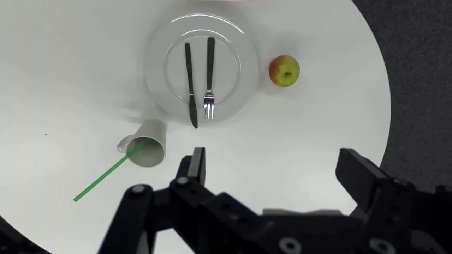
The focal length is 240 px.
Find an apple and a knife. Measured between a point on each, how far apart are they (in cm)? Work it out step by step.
Apple: at (284, 71), depth ≈ 51.9 cm
Knife: at (189, 77), depth ≈ 56.1 cm
Offset in the image plane ≈ 20.8 cm
Depth offset = 56.1 - 51.9 = 4.2 cm
Straight-line distance = sqrt(offset in the image plane^2 + depth offset^2) = sqrt(20.8^2 + 4.2^2) = 21.2 cm
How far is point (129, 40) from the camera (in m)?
0.52
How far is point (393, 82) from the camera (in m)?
1.39
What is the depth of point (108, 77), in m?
0.56
